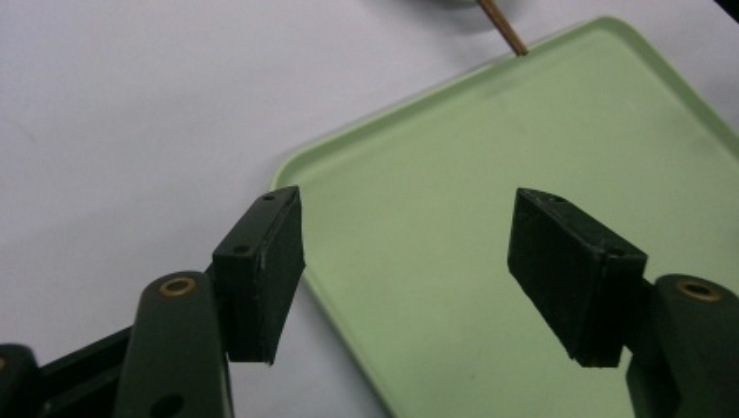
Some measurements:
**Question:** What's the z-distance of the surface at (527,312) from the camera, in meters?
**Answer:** 0.209 meters

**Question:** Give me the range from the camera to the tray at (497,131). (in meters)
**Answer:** 0.257 meters

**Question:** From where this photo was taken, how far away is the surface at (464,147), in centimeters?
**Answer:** 24.2 centimeters

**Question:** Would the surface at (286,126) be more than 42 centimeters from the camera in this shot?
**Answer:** nope

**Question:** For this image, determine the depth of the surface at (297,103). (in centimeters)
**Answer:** 22.2 centimeters

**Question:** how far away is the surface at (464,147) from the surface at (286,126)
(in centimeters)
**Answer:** 11.1 centimeters

